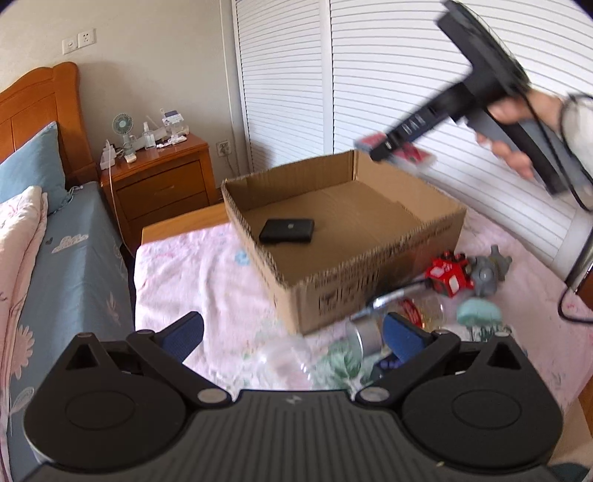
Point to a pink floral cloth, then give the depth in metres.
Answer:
(192,274), 0.345 metres

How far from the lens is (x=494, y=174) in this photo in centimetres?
45.8

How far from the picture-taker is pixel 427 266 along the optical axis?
1.023ft

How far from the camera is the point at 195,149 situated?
1.023m

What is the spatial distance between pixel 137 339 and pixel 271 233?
281mm

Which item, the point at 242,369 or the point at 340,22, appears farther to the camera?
the point at 340,22

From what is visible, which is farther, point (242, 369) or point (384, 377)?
point (242, 369)

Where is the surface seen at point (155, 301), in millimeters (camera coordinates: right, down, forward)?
(-172, 65, 311)

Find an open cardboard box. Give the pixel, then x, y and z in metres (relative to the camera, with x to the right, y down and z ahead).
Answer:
(370,267), at (0.073, 0.017, 0.250)

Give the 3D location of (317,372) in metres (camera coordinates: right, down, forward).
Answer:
(0.022, 0.113, 0.235)

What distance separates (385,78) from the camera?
0.583 m

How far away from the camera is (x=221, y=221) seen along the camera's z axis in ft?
1.446

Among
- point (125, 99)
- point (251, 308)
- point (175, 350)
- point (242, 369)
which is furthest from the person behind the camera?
point (125, 99)

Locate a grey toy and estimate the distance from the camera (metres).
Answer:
(489, 269), 0.261 metres

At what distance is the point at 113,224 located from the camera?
0.976 m

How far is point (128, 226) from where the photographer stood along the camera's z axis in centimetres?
101.1

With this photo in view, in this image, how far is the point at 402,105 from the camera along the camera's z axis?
0.585 meters

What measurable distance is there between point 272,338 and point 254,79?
1297 millimetres

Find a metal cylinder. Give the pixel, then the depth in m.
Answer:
(366, 336), 0.218 m

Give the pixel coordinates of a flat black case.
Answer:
(286, 231)

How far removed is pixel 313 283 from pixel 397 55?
628 millimetres

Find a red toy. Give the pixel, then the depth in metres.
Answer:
(450, 274), 0.261 metres

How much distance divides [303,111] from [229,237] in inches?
30.02
